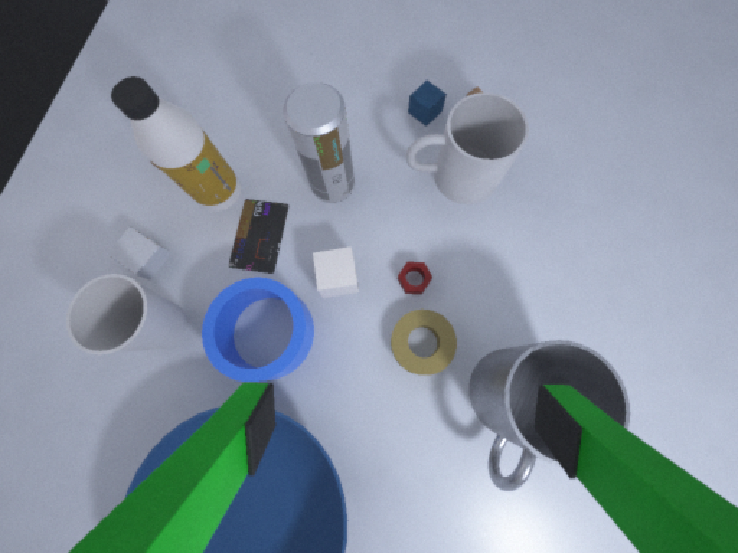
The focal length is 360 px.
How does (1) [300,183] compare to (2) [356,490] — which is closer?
(2) [356,490]

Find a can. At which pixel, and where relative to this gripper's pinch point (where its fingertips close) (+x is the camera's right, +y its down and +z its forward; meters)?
(322,138), offset (-0.051, -0.156, 0.194)

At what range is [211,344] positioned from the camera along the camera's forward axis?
1.120 ft

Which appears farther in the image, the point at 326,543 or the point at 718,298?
the point at 718,298

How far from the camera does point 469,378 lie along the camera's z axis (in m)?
0.373

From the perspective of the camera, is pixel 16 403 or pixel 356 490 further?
pixel 16 403

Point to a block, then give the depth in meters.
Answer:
(336, 272), 0.364 meters

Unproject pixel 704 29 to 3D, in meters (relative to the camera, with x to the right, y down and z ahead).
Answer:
(0.438, -0.323, 0.473)

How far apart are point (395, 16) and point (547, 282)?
407mm

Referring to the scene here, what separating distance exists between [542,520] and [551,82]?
495 mm

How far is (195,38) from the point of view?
0.494m

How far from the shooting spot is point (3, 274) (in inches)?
16.39

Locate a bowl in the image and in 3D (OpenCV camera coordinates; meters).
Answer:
(276, 497), at (-0.089, 0.212, 0.347)

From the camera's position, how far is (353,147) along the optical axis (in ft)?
1.458

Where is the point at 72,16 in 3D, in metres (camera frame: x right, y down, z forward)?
(-1.197, -1.051, 1.462)

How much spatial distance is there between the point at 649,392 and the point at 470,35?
1.565ft

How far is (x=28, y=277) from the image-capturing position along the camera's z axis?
41.5 centimetres

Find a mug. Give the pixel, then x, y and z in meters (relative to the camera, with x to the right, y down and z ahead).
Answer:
(523, 396), at (0.156, 0.121, 0.363)

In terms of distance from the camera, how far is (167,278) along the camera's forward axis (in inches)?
16.12

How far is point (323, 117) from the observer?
30.0cm

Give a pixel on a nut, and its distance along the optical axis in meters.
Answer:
(421, 271), 0.392 meters

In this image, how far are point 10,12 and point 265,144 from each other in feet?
6.292
